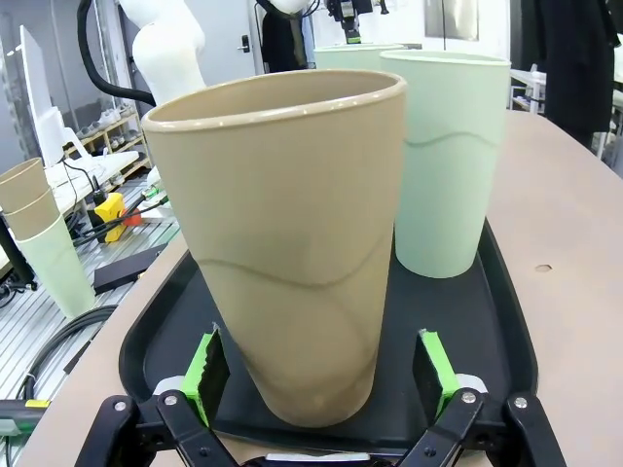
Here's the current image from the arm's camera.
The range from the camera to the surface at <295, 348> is 5 inches.
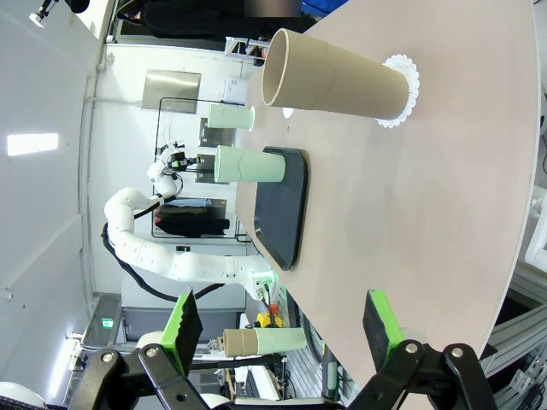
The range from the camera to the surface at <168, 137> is 162 inches.
